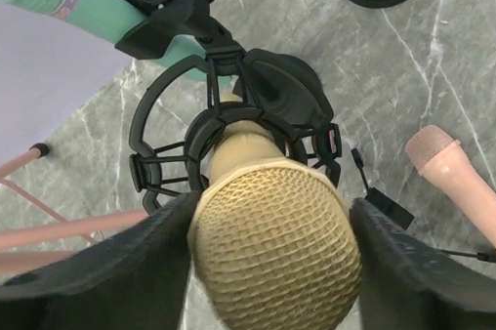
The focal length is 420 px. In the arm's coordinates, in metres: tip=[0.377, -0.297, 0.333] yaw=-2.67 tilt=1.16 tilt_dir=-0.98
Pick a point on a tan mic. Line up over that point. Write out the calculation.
Tan mic: pixel (275, 255)
Where the gripper would land: (273, 204)
Error right in the picture ≈ 0.011 m
Error up in the picture ≈ -0.018 m
Picture right, in the arm's axes = (cos(yaw), sin(yaw)) = (cos(-2.67), sin(-2.67)) = (-0.891, -0.454)
Picture up, in the arm's axes = (-sin(yaw), cos(yaw)) = (0.454, -0.891)
Move = error right × picture right + error up × picture up = 0.011 × (-0.891, -0.454) + (-0.018) × (0.454, -0.891) = (-0.018, 0.011) m
Goal = tip + move = (0.377, -0.297) + (-0.018, 0.011) = (0.359, -0.286) m
Length of the move = √((-0.018)² + 0.011²) = 0.021 m
Lined up before the move (within 0.02 m)? 0.021 ≥ 0.02, so no
